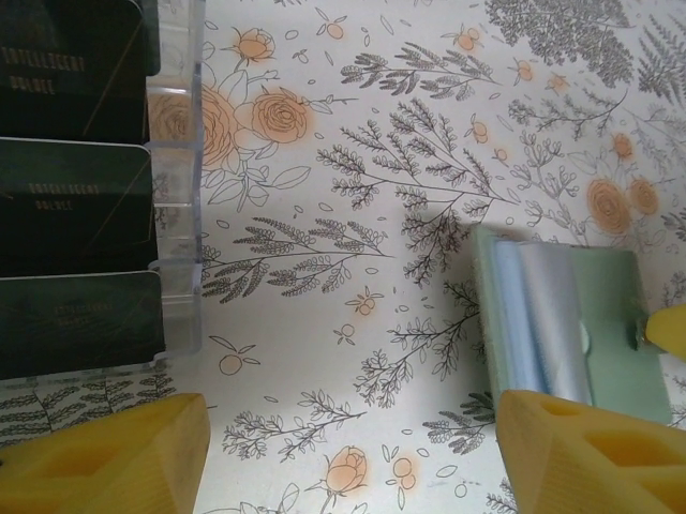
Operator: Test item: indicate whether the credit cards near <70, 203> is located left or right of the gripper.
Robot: Left
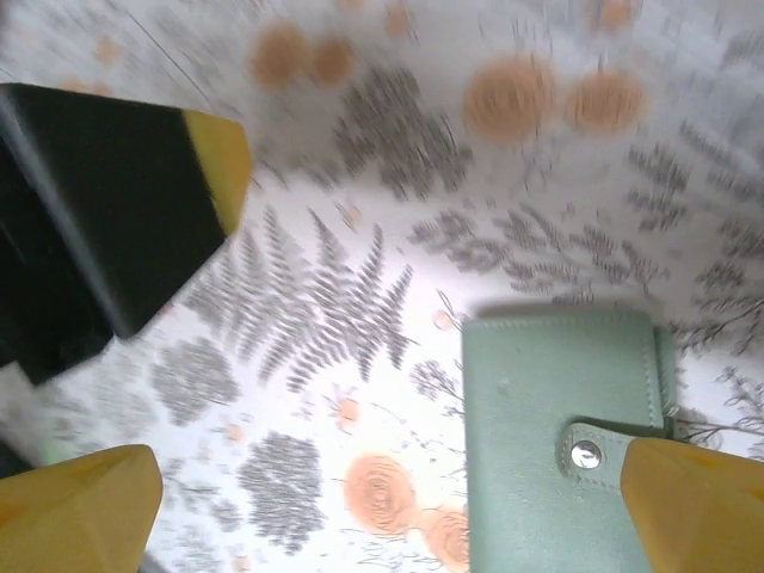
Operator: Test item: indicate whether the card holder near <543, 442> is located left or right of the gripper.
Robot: Right
